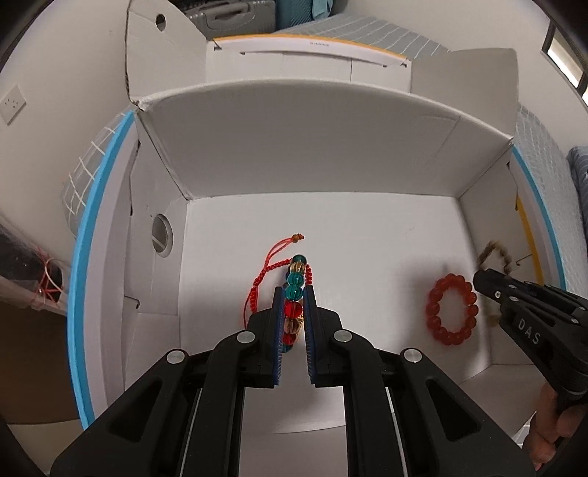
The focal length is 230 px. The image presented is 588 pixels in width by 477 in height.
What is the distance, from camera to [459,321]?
174mm

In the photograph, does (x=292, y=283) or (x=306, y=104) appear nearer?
(x=306, y=104)

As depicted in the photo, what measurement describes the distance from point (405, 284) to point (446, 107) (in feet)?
0.523

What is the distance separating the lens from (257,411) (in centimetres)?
14.1

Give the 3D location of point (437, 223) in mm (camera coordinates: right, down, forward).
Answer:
(164, -21, 219)

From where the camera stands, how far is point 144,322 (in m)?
0.114

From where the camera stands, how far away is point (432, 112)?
0.413 feet

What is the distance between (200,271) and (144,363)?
3.74 inches

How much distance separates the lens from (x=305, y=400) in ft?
0.482

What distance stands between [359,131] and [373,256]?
0.110 metres

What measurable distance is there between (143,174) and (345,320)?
187 mm

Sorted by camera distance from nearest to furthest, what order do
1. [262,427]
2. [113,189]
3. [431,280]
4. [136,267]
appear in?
[113,189] < [136,267] < [262,427] < [431,280]

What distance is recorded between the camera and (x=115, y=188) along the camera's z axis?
0.090 metres

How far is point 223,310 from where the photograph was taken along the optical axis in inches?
6.76

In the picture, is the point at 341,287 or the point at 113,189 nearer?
the point at 113,189

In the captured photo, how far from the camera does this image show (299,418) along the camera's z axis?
140mm

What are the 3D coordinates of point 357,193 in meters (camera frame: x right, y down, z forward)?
(0.066, -0.050, 0.223)
